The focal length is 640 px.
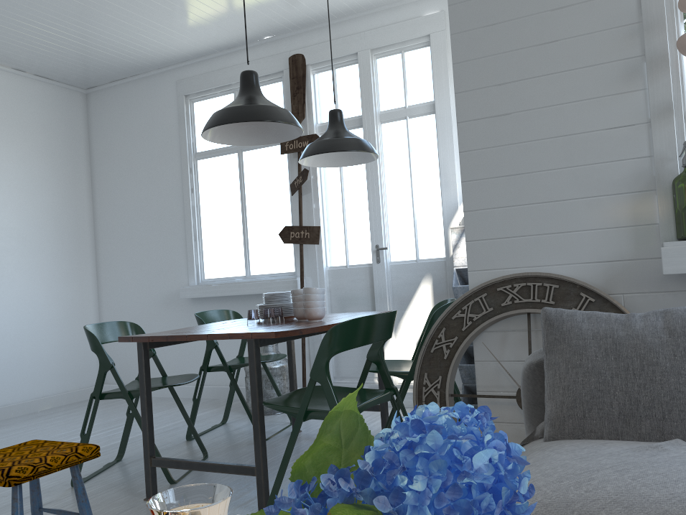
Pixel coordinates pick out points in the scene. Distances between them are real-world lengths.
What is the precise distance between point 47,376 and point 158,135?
2.92m

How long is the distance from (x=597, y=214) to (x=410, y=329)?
314 centimetres

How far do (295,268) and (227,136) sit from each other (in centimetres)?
229

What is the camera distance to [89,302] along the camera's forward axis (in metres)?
7.53

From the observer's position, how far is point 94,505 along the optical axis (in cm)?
357

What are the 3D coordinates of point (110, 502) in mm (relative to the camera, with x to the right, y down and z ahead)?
(-1315, 1385, 3599)

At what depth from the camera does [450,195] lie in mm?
5605

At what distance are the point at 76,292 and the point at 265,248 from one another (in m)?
2.46

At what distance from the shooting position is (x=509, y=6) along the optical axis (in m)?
3.05

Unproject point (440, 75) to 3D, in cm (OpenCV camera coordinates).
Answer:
(87, -162, 565)

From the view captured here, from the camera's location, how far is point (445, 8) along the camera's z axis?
18.5 feet

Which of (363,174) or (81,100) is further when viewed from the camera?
(81,100)

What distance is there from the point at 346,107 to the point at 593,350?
14.3 ft

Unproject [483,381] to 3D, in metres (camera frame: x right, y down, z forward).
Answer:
(0.69, 0.61, 3.11)

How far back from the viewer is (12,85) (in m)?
6.87

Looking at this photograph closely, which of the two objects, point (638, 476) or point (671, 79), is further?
point (671, 79)

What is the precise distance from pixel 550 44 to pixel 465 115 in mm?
500

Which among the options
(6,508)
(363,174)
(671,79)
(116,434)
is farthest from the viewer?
(363,174)

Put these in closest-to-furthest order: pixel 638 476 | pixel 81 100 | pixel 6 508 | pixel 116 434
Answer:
pixel 638 476 < pixel 6 508 < pixel 116 434 < pixel 81 100

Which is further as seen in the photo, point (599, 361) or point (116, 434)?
point (116, 434)

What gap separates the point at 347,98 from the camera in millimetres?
6169

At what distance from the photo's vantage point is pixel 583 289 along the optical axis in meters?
2.82

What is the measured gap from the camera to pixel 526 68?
302cm
